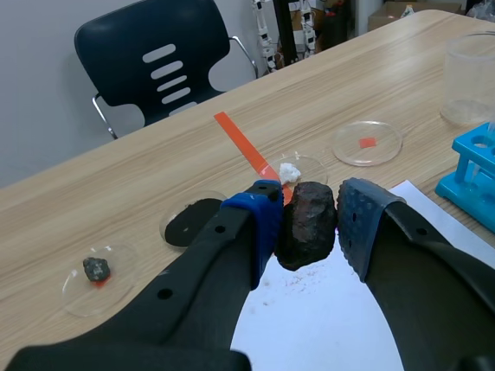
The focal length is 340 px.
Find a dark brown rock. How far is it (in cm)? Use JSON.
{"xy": [303, 235], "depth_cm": 13.7}
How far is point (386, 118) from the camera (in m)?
0.49
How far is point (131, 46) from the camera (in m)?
0.99
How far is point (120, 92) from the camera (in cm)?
103.4
